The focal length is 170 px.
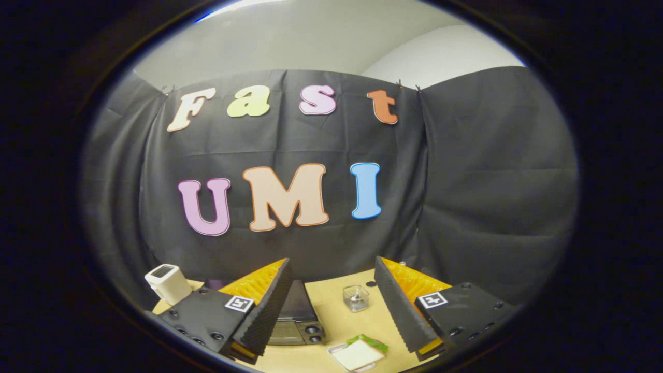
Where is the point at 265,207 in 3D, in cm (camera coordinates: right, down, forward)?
(-30.4, 7.0, 69.1)

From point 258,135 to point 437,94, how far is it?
113.4 cm

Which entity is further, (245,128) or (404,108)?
(404,108)

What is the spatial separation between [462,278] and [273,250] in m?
0.984

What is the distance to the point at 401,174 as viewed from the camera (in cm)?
90.6

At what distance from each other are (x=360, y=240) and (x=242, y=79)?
4.075 ft

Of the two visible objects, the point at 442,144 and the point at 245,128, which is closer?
the point at 245,128

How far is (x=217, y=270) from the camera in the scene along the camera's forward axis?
0.634 meters

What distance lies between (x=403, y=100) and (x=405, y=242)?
3.561 ft

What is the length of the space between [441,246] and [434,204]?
28.5 cm

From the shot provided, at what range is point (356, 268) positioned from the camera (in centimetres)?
83.6

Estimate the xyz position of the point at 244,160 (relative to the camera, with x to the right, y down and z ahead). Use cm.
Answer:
(-40.7, -16.7, 67.1)

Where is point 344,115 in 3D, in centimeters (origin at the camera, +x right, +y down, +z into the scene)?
(4.6, -47.9, 82.0)

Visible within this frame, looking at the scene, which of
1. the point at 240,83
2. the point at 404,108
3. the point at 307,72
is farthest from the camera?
the point at 404,108

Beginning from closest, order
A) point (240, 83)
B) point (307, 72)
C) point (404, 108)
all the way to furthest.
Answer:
point (240, 83) → point (307, 72) → point (404, 108)

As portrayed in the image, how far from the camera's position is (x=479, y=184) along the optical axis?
603mm

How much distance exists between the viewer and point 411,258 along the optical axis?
3.138 ft

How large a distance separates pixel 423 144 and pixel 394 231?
658 millimetres

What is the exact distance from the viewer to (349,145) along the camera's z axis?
0.823 meters

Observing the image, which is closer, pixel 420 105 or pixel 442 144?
pixel 442 144

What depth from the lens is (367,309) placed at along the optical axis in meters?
0.502

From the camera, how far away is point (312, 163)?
0.762 m

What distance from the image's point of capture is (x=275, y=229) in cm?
71.4
